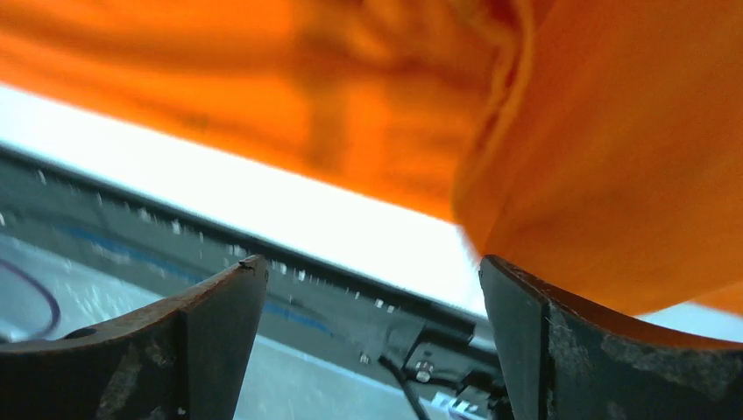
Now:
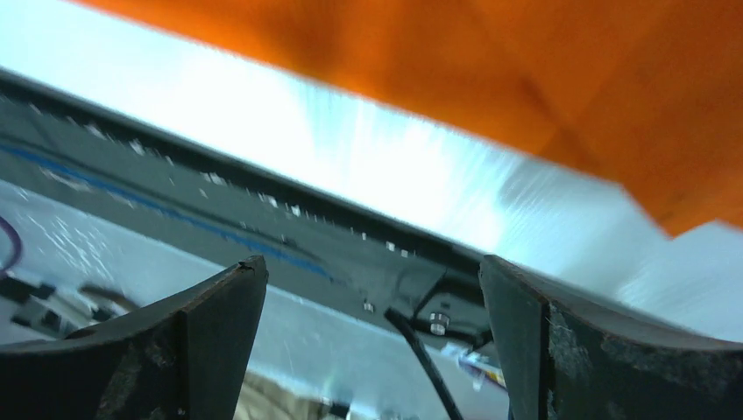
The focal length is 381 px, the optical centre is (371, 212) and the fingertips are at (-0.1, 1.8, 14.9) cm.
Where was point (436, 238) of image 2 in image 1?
[417, 297]
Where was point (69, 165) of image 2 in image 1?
[116, 241]
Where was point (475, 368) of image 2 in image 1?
[464, 418]
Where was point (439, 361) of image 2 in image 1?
[431, 412]
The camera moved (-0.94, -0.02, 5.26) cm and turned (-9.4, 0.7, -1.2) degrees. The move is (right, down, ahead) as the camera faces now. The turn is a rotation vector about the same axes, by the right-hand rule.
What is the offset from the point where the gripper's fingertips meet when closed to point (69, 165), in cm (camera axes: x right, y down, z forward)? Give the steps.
Match in image 1: (116, 241)
Lens distortion: small
With the camera's turn undone = (116, 241) rotated by (9.4, -0.7, 1.2) degrees = (109, 173)
Parallax in x = 109 - 69 = 40 px
Pixels from centre = 109 - 371 = -262 px
Depth = (focal length * move right - pixels from centre * move ahead) / parallax = (381 * (-0.94) - (-262) * 5.26) / 40 = (-358.14 - (-1378.12)) / 40 = 1019.98 / 40 = 25.5 cm
Right of the camera = (x - centre x) * depth / focal length = (69 - 371) * 25.5 / 381 = -20.2 cm
Down from the camera = (y - centre y) * depth / focal length = (165 - 212) * 25.5 / 381 = -3.1 cm
Offset = (right, down, depth) - fingertips = (-20.2, -3.1, 25.5) - (-0.1, 1.8, 14.9) = (-20.1, -4.9, 10.6) cm
Between the fingers? no
